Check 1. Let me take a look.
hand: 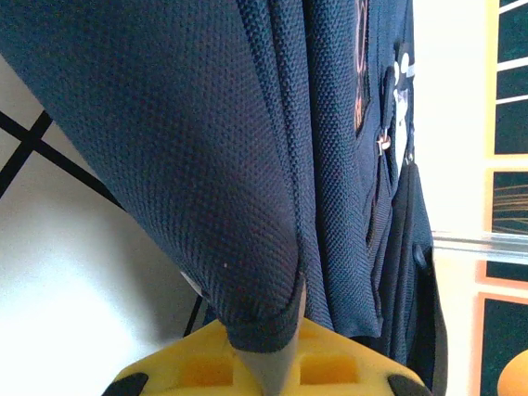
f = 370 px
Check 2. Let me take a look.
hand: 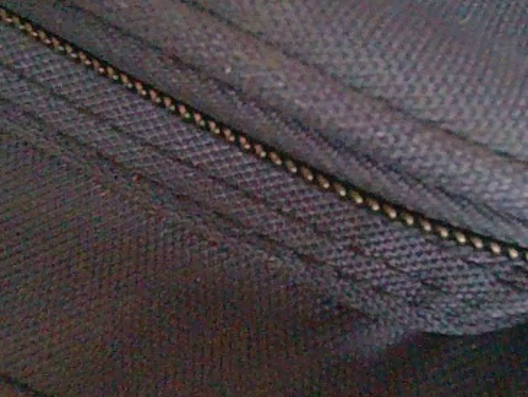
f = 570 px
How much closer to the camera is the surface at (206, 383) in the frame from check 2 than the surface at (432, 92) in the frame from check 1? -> 390 millimetres
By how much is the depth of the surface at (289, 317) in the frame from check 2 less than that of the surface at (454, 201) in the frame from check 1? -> 589 millimetres
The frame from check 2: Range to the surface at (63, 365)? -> approx. 70 millimetres
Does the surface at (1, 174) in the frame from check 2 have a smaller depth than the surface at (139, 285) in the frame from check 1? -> yes
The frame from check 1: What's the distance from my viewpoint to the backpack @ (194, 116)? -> approx. 54 millimetres
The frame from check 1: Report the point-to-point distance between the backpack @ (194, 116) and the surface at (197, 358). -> approx. 46 millimetres
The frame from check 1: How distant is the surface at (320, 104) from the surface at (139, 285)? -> approx. 97 millimetres
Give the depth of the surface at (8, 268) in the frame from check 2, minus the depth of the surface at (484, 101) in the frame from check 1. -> -383 millimetres
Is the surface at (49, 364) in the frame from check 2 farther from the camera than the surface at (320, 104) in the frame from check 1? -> no
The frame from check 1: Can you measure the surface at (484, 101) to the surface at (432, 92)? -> approx. 63 millimetres
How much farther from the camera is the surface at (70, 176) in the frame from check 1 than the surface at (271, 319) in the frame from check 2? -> 47 millimetres
